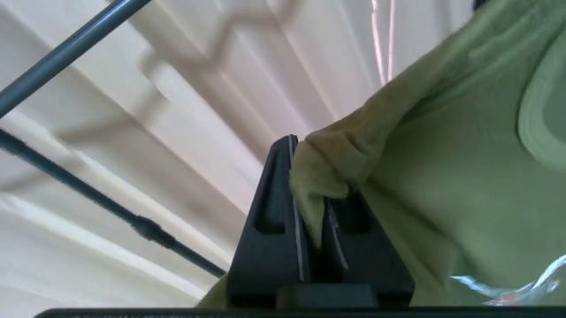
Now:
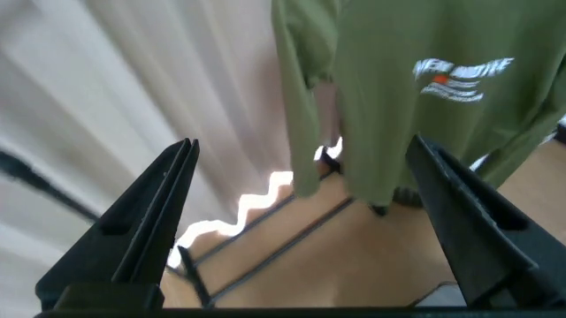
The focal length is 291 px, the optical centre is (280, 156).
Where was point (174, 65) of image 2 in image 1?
[276, 121]
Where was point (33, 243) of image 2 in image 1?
[174, 278]
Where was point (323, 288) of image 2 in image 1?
out of view
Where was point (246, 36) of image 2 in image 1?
[345, 81]
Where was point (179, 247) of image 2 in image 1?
hidden
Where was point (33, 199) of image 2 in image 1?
hidden
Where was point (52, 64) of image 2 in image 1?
[179, 136]
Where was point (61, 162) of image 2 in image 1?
[189, 214]
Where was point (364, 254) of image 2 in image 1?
out of view
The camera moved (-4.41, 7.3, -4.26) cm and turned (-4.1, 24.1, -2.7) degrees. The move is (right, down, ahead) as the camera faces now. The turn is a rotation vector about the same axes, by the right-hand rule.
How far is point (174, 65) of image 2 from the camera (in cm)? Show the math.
In image 1: (276, 121)
Lens distortion: small
Without the rotation = (276, 121) rotated by (4.1, -24.1, 2.7) degrees = (147, 91)
Parallax in x = 147 - 174 = -27 px
Pixels from centre = 147 - 280 = -133 px
Depth = (focal length · move right - pixels from centre · move ahead) / parallax = (291 · (-4.41) - (-133) · (-4.26)) / (-27) = (-1283.31 - 566.58) / (-27) = -1849.89 / (-27) = 68.5 cm
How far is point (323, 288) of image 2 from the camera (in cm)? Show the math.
In image 1: out of view, so can't triangulate
Estimated depth ≈ 102.4 cm
